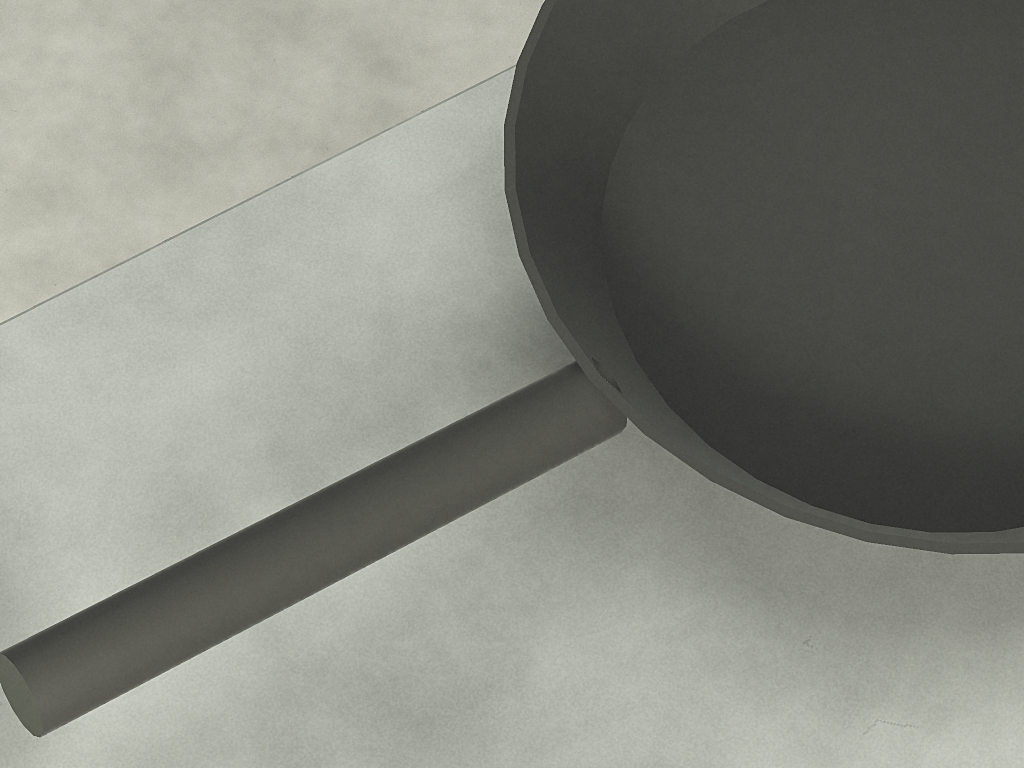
Need the farther of the spot at pixel 236,289 and the spot at pixel 221,7 from the camera. Reply in plain English. The spot at pixel 221,7, by depth.
Find the distance between the spot at pixel 953,539 and the spot at pixel 809,511. Reply in plain English. It comes to 37 millimeters.
How far is the spot at pixel 236,289 located from the spot at pixel 221,7? Reply in plain English. About 1057 millimeters.
depth from camera for the spot at pixel 953,539
Reply in plain English. Approximately 732 millimeters.
Which one is deeper in the image, the spot at pixel 982,213 or the spot at pixel 241,158? Reply in plain English. The spot at pixel 241,158, it's more distant.
What is the distance between the camera and the spot at pixel 928,253? Reply in plain English. Depth: 807 millimeters.
